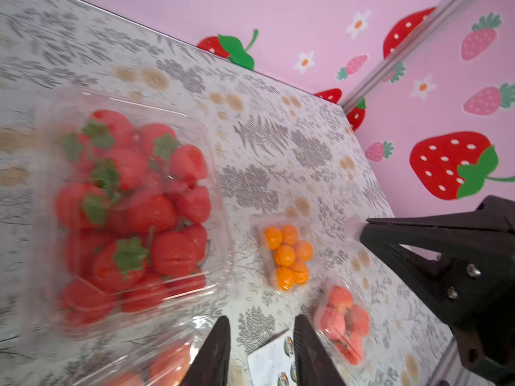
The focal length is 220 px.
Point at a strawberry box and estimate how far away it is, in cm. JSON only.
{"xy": [134, 253], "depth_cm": 18.2}
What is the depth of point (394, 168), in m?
0.68
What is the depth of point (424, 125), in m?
0.62
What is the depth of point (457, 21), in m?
0.55
